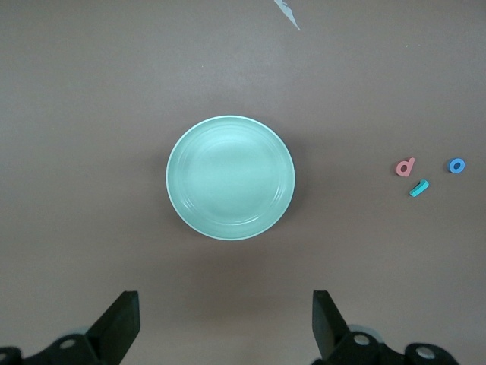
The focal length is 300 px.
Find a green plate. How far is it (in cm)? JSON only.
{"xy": [230, 176], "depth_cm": 47.1}
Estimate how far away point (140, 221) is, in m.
0.49
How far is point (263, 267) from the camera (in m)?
0.52
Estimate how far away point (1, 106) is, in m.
0.44
